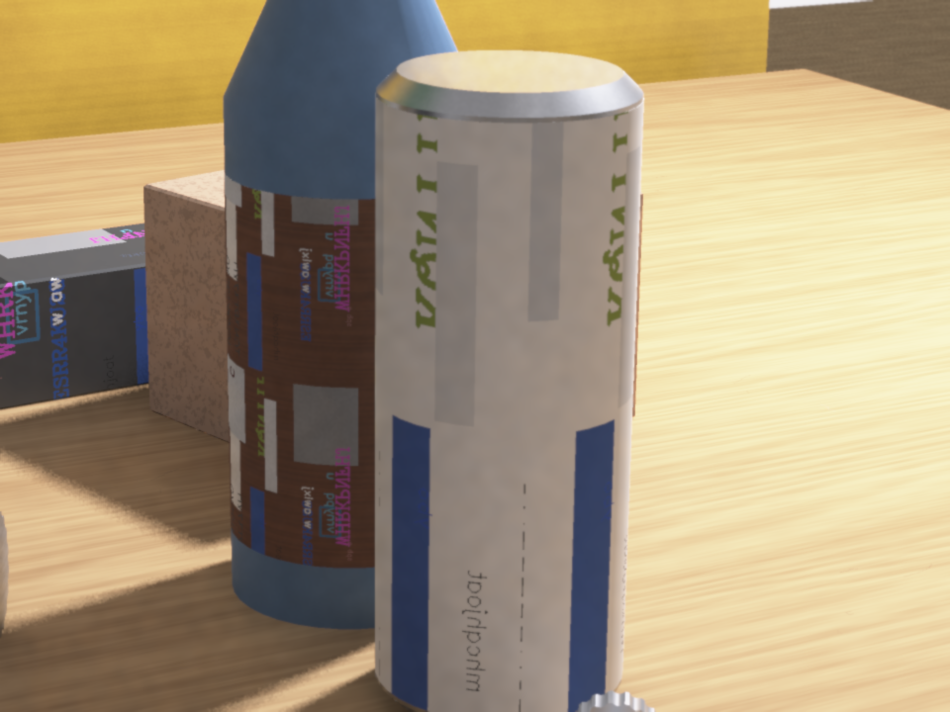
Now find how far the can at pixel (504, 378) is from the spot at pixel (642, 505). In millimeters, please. 161
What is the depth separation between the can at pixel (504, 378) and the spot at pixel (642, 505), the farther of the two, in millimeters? 153
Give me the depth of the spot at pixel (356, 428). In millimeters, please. 514
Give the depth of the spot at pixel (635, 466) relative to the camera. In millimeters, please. 633
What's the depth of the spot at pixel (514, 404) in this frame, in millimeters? 454
